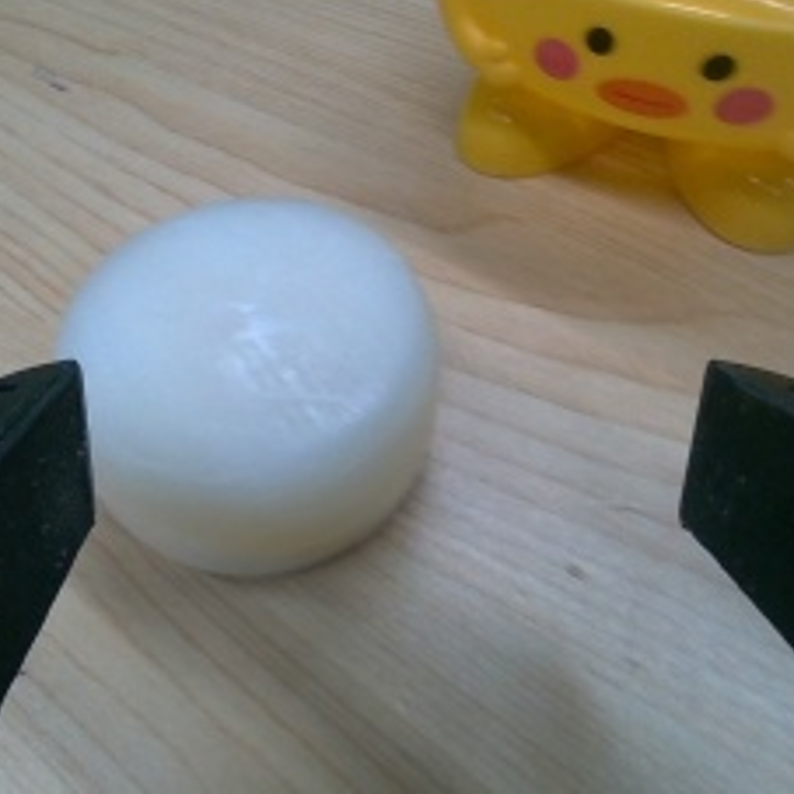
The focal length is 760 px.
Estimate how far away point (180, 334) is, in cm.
12.1
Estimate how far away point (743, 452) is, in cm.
8.7
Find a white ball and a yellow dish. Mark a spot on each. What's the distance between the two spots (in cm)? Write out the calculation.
White ball: pixel (250, 344), depth ≈ 12.0 cm
Yellow dish: pixel (764, 57), depth ≈ 13.0 cm
Gap in the image plane ≈ 10.1 cm
Depth gap = 13.0 − 12.0 = 1.0 cm
Straight-line distance = √(gap in the image plane² + depth gap²) = √(10.1² + 1.0²) = 10.1 cm
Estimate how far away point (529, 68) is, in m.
0.156
